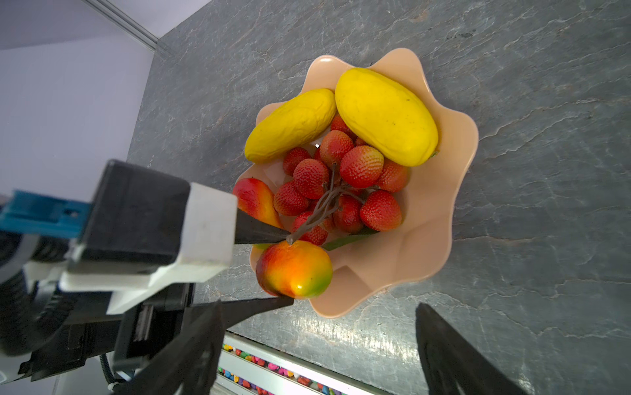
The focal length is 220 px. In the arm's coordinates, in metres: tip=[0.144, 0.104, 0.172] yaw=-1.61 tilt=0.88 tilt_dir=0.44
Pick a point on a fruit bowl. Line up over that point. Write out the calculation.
Fruit bowl: at (399, 255)
Going straight down, the gripper lands at: (380, 288)
Gap right in the picture ≈ 0.017 m
Gap up in the picture ≈ 0.024 m
Picture right, in the arm's axes = (cos(yaw), sin(yaw)) = (cos(-1.61), sin(-1.61)) = (-0.039, -0.999)
Picture up, in the arm's axes = (-sin(yaw), cos(yaw)) = (0.999, -0.039)
Move = gap right * picture right + gap up * picture up = 0.017 * (-0.039, -0.999) + 0.024 * (0.999, -0.039) = (0.023, -0.018) m
Target = tip + move = (0.144, 0.104) + (0.023, -0.018) = (0.167, 0.086) m
Distance to move = sqrt(0.023^2 + (-0.018)^2) = 0.029 m
Already lined up (within 0.02 m)? 0.029 >= 0.02, so no
